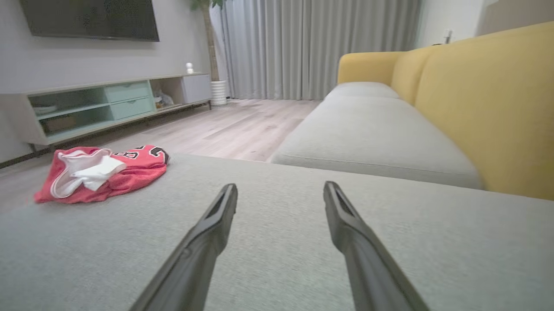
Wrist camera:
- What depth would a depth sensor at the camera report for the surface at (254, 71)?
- about 375 centimeters
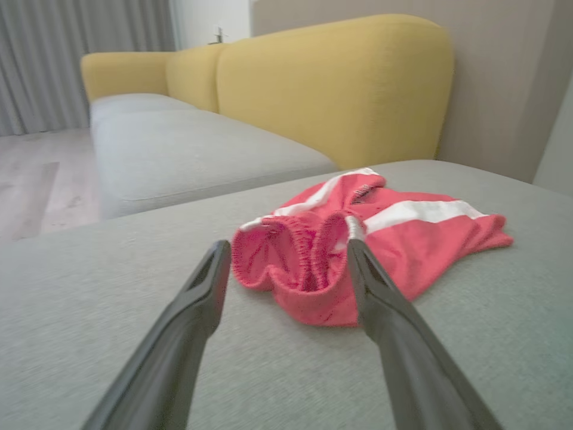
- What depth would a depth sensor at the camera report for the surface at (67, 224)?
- about 116 centimeters
